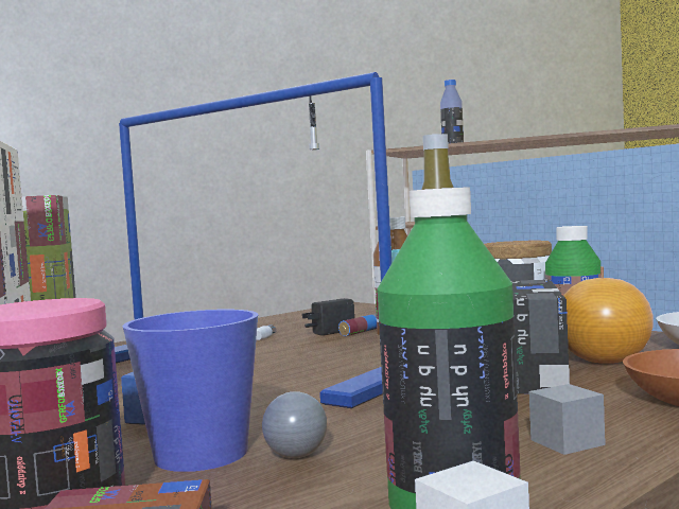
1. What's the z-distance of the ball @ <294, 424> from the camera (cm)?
42.3
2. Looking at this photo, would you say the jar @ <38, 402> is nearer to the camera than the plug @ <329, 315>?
yep
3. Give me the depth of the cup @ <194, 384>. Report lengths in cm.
41.9
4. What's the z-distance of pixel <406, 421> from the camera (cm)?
33.9
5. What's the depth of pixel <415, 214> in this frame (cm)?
34.9
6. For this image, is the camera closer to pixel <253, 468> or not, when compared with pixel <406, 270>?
nope
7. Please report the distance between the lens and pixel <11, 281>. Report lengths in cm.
47.0
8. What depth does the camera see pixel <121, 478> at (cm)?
37.3
